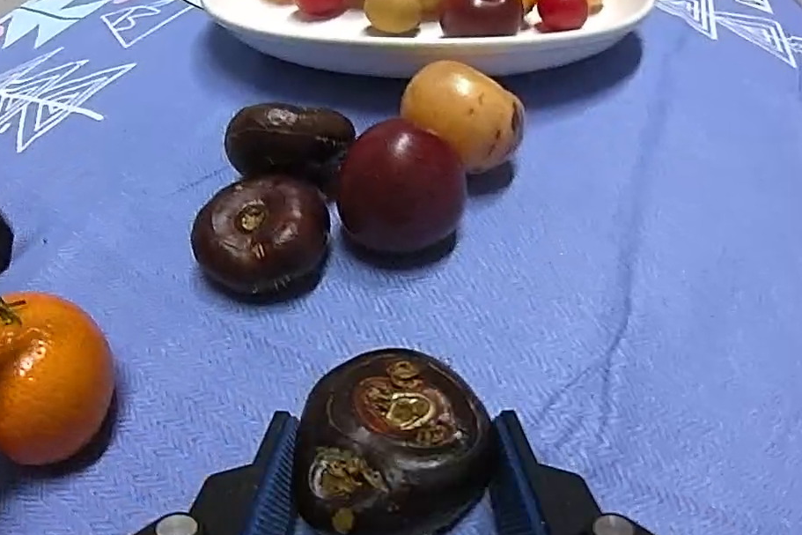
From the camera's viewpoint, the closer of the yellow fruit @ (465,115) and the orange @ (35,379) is the orange.
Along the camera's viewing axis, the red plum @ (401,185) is 14.7 centimeters out.
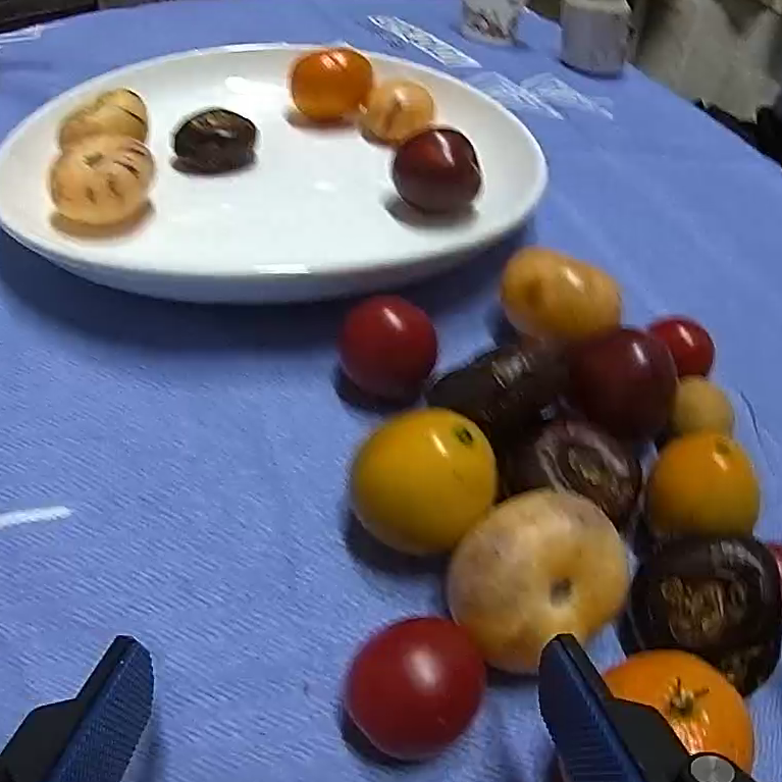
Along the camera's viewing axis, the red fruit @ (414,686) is 12.4 centimeters out.
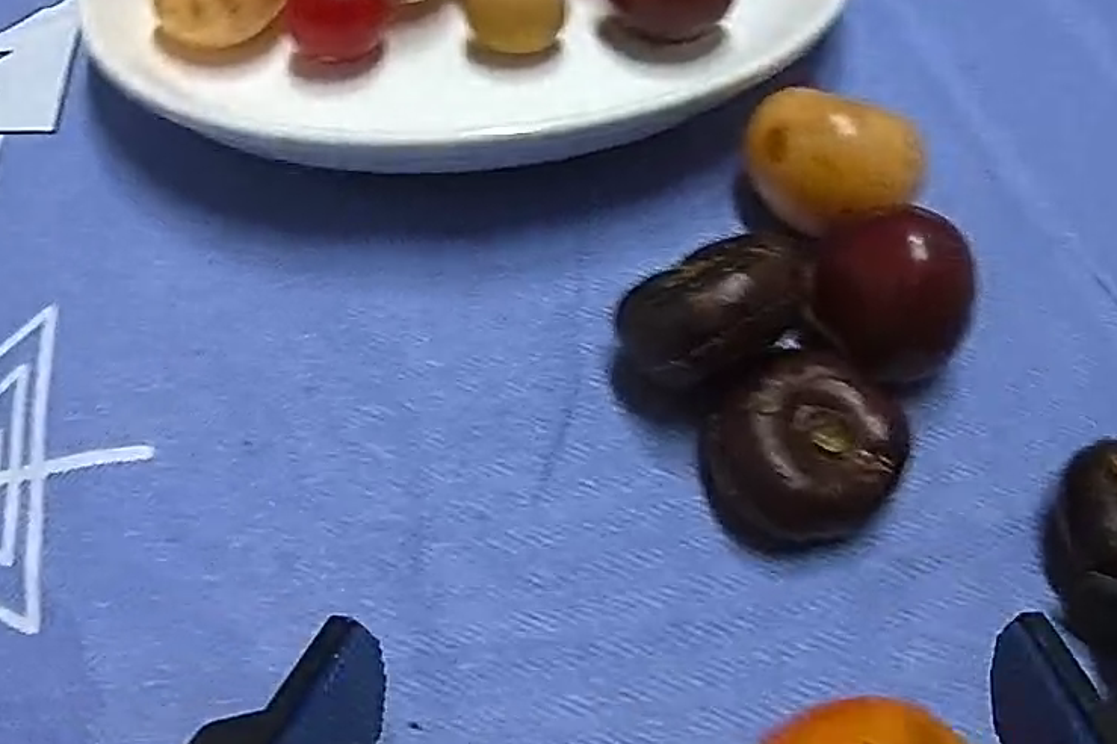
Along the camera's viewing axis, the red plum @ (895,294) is 19.7 centimeters out.
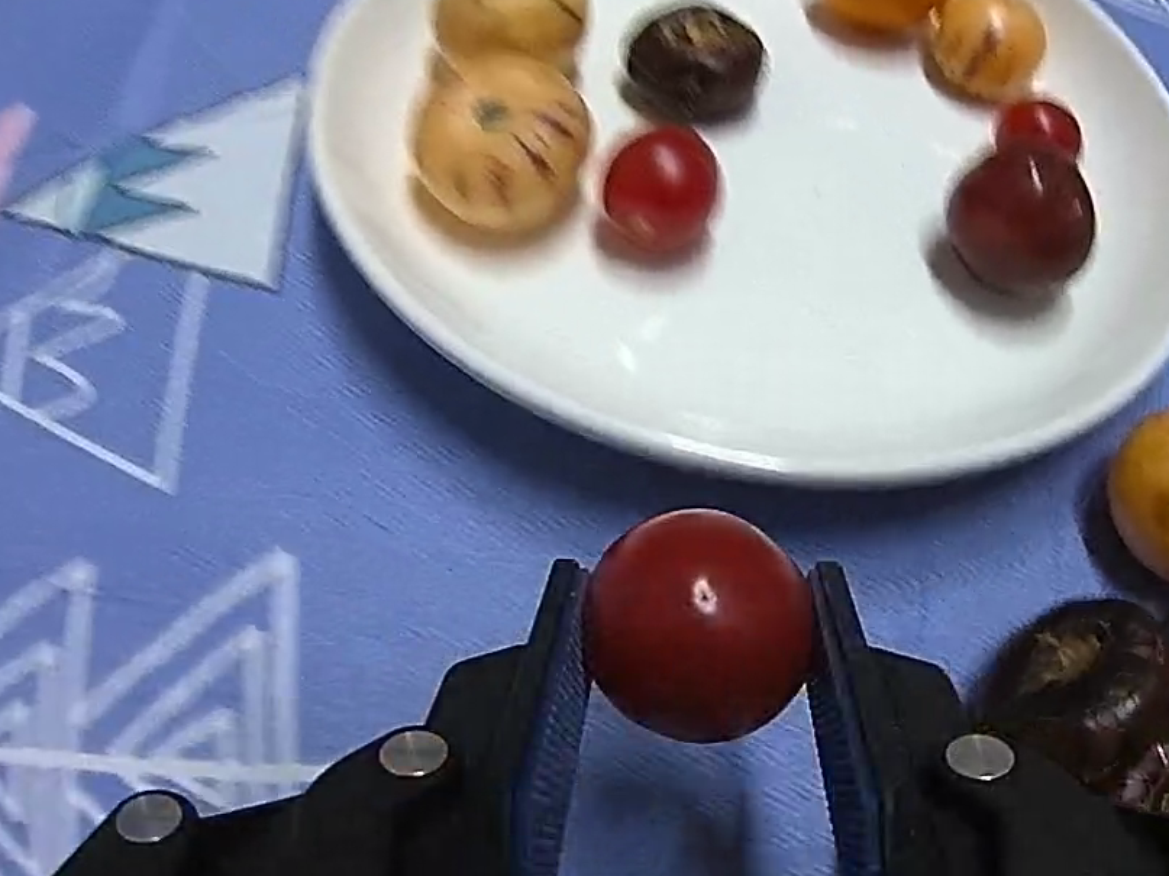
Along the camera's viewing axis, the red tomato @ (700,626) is 10.1 centimeters out.
